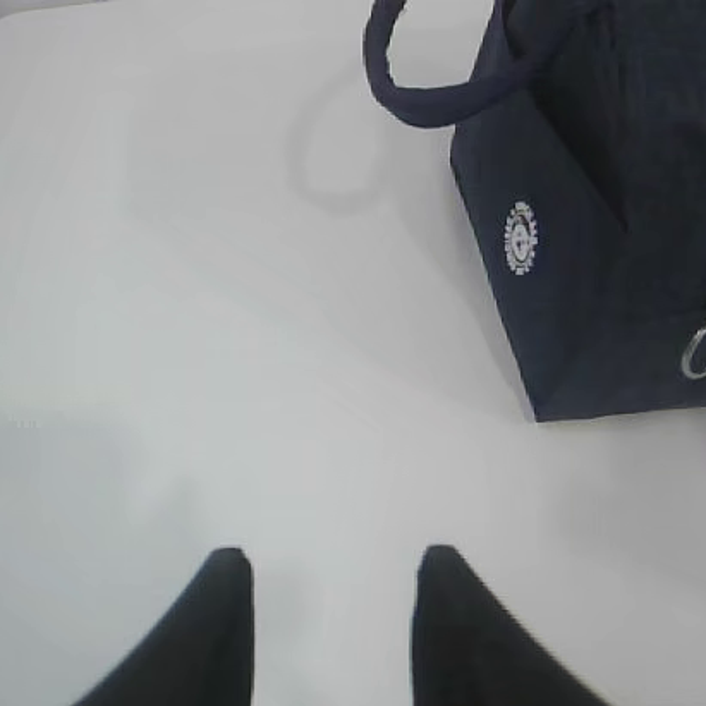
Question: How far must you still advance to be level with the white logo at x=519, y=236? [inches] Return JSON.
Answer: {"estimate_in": 11.8}

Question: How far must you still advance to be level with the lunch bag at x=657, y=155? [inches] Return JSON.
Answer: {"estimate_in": 8.2}

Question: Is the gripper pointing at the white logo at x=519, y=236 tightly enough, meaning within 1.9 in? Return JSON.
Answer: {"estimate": false}

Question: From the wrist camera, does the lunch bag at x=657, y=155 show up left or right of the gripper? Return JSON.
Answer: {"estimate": "right"}

